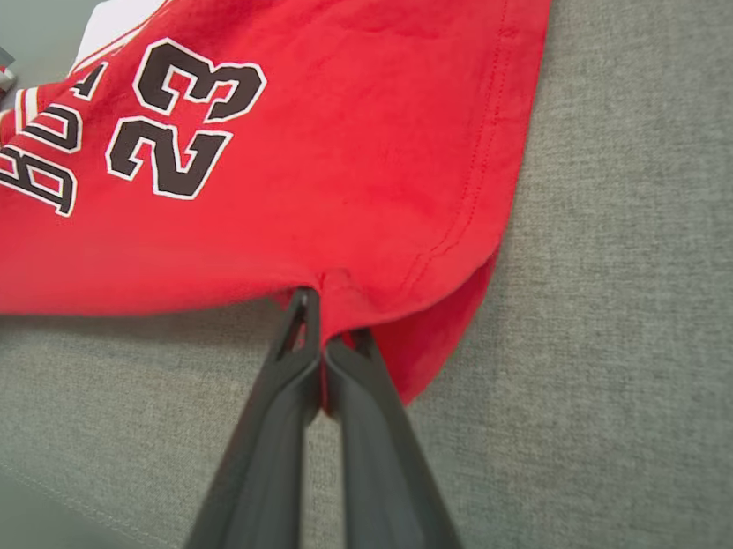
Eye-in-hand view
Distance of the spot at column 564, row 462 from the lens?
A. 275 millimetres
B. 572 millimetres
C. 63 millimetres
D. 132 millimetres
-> D
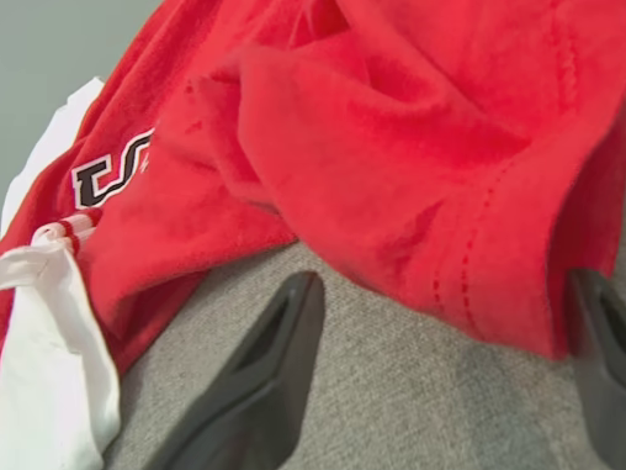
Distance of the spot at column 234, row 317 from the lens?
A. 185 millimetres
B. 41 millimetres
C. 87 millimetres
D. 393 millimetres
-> A
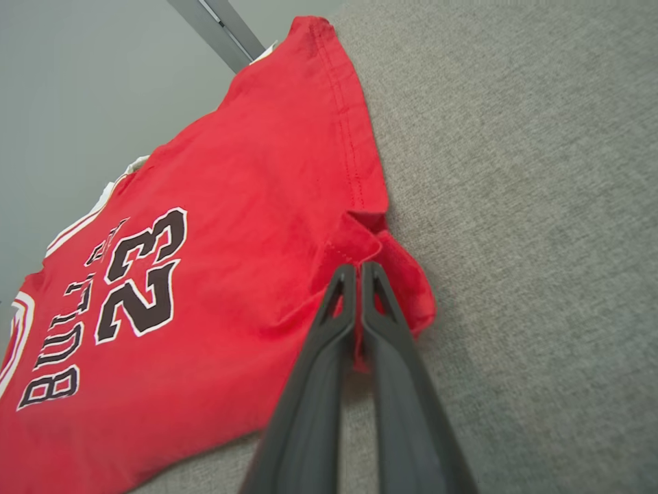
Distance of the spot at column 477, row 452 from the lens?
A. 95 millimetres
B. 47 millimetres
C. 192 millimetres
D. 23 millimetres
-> A
